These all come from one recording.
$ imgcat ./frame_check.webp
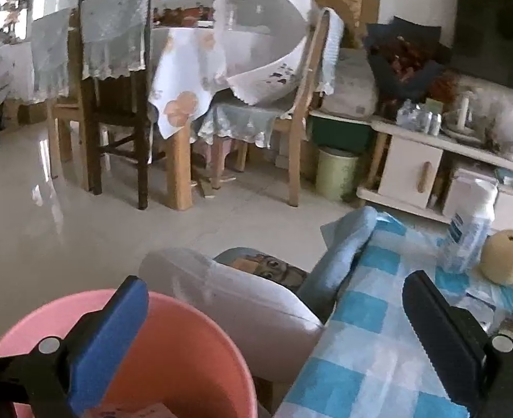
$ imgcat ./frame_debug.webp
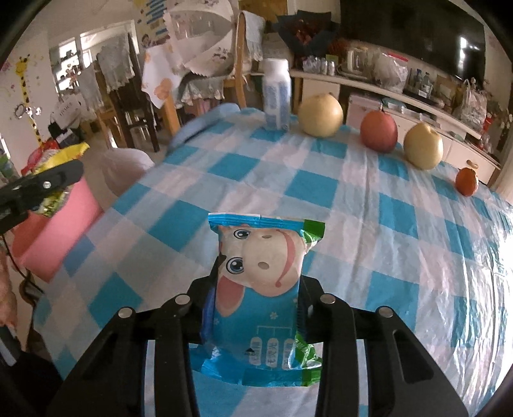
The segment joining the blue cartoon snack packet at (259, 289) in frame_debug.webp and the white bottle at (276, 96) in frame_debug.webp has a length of 0.3 m.
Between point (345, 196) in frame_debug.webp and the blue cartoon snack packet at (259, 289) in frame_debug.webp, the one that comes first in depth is the blue cartoon snack packet at (259, 289) in frame_debug.webp.
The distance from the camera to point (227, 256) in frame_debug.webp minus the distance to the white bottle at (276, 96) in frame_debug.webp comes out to -0.2 m.
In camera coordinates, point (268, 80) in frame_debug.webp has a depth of 0.3 m.
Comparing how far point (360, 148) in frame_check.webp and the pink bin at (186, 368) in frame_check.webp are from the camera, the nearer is the pink bin at (186, 368) in frame_check.webp.
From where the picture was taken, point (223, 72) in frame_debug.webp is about 1.1 m away.
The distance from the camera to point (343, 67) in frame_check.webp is 1.4 m.
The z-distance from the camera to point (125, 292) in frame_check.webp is 0.1 m.
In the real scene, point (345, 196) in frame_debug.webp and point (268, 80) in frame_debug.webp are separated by 0.2 m, point to point.
